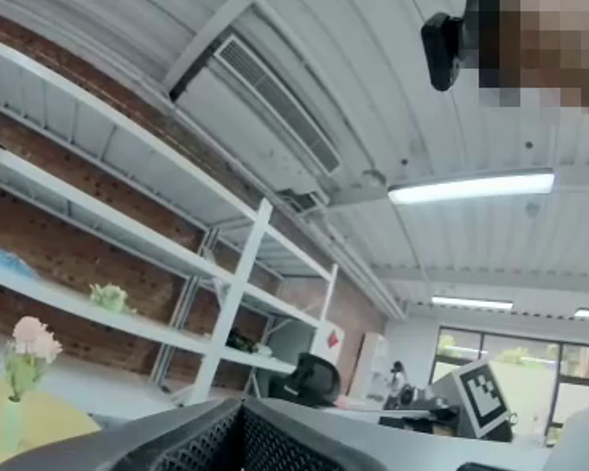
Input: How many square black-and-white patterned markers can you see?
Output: There is one black-and-white patterned marker.
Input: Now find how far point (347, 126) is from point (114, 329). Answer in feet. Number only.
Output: 7.6
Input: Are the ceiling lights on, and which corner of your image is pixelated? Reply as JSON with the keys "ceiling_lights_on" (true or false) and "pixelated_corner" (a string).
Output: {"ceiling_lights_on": true, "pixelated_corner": "top right"}
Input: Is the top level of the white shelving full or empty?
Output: It looks empty.
